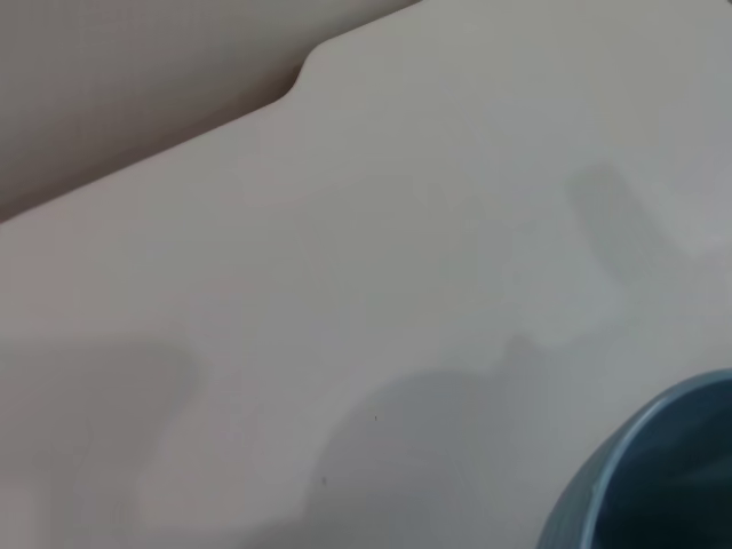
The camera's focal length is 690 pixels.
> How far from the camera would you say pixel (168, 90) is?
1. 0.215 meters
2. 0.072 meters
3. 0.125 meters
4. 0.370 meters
4
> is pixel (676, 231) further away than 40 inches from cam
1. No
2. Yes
1
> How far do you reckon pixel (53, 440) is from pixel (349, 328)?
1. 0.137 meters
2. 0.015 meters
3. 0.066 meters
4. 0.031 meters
1
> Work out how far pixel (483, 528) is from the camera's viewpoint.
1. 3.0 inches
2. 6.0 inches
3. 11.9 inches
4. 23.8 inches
3
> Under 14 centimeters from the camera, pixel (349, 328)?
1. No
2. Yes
1
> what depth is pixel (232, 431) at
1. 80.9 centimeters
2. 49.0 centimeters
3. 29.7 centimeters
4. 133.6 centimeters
3
